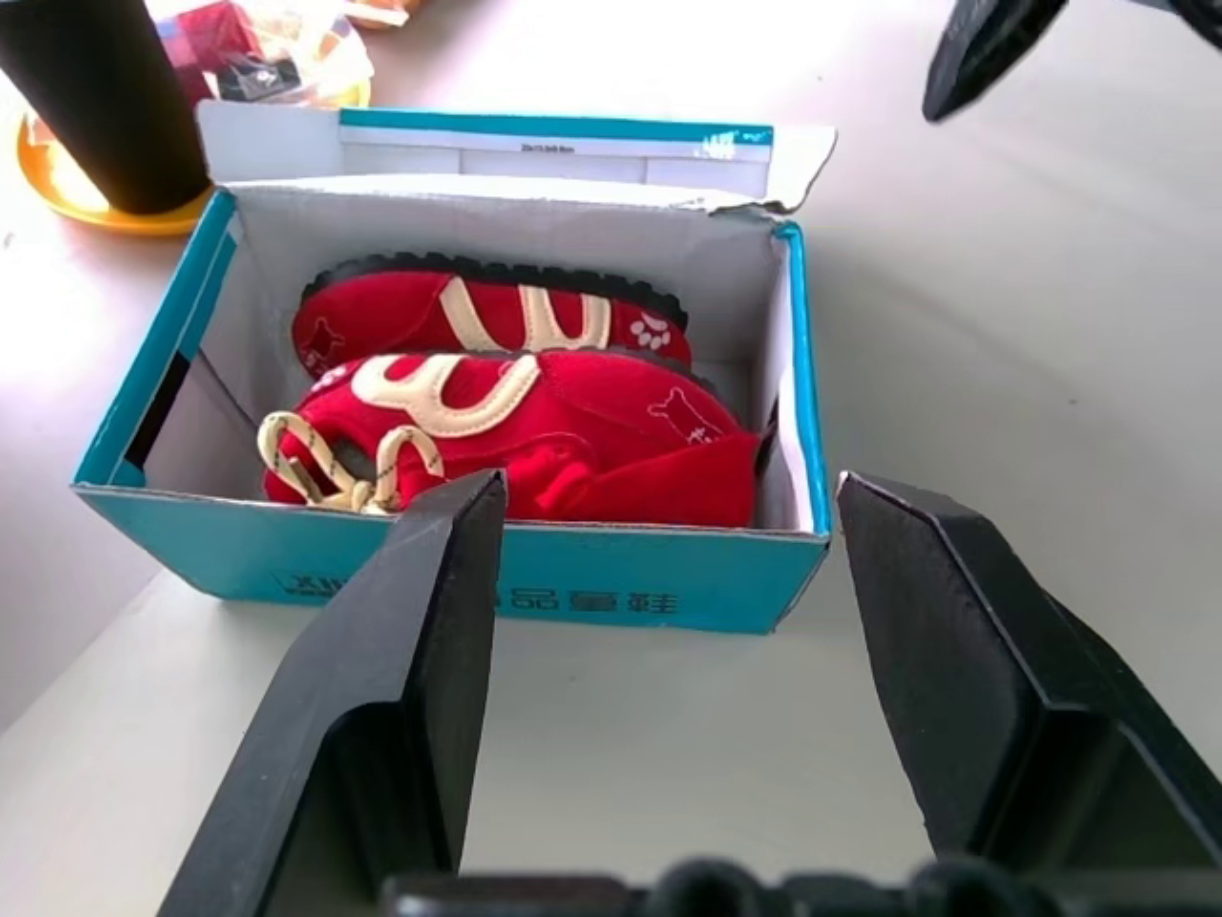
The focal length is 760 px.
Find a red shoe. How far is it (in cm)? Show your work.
Pixel: (405, 304)
Edge pixels: (294, 318), (677, 306)
Size in pixels = √((677 - 294)² + (318 - 306)²) = 383 px
Physical size ≈ 14.1 cm
Depth = focal length · physical size / size in pixels = 760 · 14.1 / 383 = 28.0 cm
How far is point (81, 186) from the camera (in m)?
0.386
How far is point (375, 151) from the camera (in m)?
0.291
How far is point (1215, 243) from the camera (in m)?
0.364
